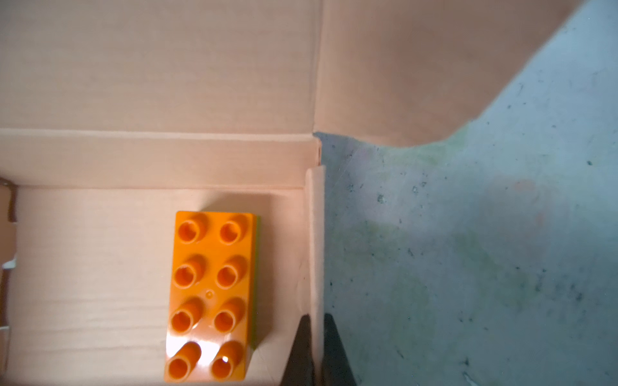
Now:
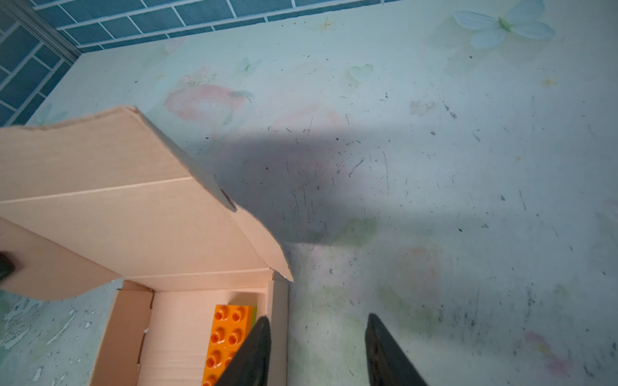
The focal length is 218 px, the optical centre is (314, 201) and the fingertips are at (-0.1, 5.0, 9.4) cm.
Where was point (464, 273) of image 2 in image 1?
[583, 228]
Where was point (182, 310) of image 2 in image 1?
[95, 226]
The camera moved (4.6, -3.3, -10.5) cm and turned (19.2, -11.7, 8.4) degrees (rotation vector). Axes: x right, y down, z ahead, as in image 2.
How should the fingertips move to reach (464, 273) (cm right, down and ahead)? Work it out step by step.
Match in image 1: (583, 228)
Lens distortion: small
With the camera's turn undone = (583, 228) rotated by (-19.2, 11.7, -8.4) degrees = (782, 269)
Shift in x = 782 - 464 = 318 px
Pixels from centre = 782 - 314 = 468 px
Depth = (focal length × move right - pixels from centre × move ahead) / shift = (218 × 4.6 - 468 × (-10.5)) / 318 = (1002.8 - (-4914)) / 318 = 5916.8 / 318 = 18.6 cm
Right of the camera ≈ 12.8 cm
Down from the camera ≈ 5.7 cm
Offset = (right, down, depth) - fingertips = (12.8, 5.7, 18.6) - (-0.1, 5.0, 9.4) = (12.9, 0.7, 9.2) cm
Between the fingers? no
